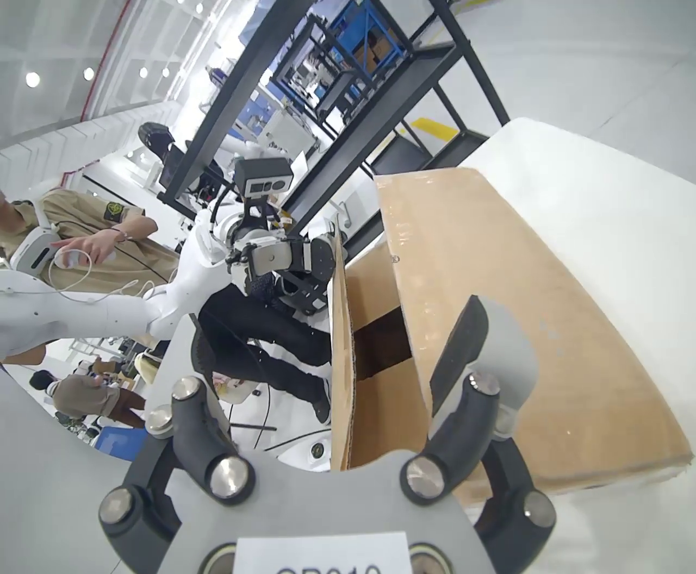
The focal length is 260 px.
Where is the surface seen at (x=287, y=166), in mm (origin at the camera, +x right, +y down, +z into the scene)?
(-70, -152, 326)

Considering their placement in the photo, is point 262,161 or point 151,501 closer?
point 151,501

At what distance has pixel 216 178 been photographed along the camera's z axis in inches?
48.10

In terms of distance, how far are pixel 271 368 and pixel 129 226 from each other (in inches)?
28.87

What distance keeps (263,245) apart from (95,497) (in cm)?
45.2

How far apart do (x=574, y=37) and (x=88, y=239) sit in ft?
8.246

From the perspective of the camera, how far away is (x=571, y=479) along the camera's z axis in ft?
0.416

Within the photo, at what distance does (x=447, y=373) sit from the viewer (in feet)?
0.279

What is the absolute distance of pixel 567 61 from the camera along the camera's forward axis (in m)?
1.259

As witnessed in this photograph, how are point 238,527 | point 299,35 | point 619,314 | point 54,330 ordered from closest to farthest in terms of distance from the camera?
point 238,527
point 619,314
point 54,330
point 299,35

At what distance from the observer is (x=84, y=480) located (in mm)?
360

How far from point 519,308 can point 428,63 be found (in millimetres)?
794

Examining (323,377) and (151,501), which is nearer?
(151,501)

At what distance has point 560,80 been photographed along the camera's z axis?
1.239 meters

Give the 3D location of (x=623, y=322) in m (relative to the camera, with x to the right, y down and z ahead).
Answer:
(0.300, 0.036, 0.259)

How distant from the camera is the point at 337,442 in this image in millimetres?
252

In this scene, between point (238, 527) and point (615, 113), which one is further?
point (615, 113)

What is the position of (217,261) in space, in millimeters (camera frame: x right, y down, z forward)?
(-233, -47, 488)

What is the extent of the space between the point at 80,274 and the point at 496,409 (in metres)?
1.041

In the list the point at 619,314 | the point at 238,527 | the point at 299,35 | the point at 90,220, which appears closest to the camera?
the point at 238,527

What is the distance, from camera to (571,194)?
358 mm

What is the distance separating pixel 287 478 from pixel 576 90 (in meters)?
1.870

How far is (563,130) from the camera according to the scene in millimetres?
410
